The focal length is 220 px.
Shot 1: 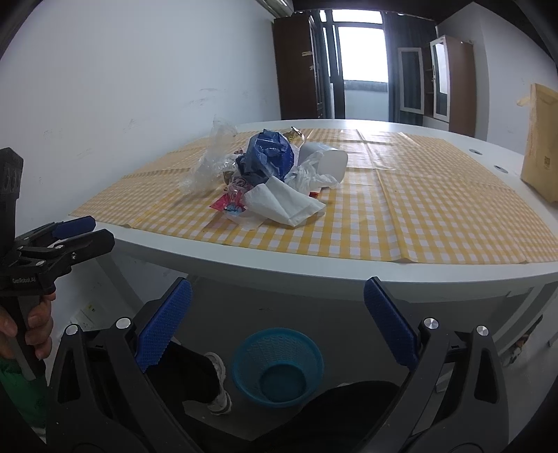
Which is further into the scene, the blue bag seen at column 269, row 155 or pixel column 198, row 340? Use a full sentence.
For the blue bag seen at column 269, row 155 versus pixel column 198, row 340, the deeper object is pixel column 198, row 340.
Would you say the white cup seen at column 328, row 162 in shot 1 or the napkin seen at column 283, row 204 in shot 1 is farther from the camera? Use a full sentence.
Of the white cup seen at column 328, row 162 in shot 1 and the napkin seen at column 283, row 204 in shot 1, the more distant from the viewpoint is the white cup.
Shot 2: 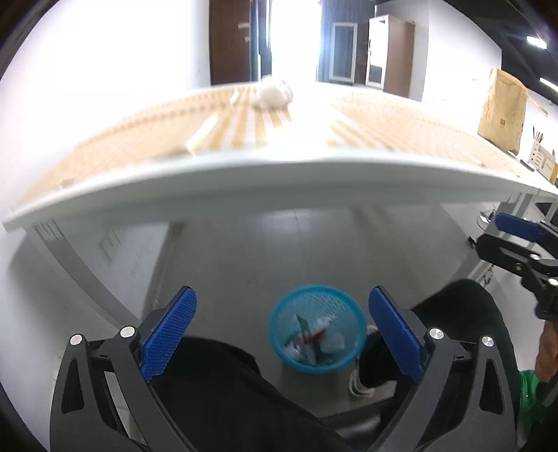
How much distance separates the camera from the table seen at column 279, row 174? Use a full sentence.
The estimated depth of the table seen at column 279, row 174 from the camera is 0.156 m.
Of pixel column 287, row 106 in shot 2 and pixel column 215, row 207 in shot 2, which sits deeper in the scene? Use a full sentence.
Comparing pixel column 215, row 207 in shot 2 and pixel column 287, row 106 in shot 2, the more distant object is pixel column 287, row 106 in shot 2.
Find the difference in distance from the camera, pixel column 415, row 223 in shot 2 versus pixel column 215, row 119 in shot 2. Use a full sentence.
The extra depth of pixel column 415, row 223 in shot 2 over pixel column 215, row 119 in shot 2 is 0.974 m.
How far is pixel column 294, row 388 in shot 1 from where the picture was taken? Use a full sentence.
Relative to the camera, pixel column 294, row 388 in shot 1 sits at a depth of 0.636 m.
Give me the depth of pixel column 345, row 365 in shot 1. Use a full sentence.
Along the camera's viewing axis, pixel column 345, row 365 in shot 1 is 0.679 m out.
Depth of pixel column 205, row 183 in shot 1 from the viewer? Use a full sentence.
The camera sees pixel column 205, row 183 in shot 1 at a depth of 0.346 m.
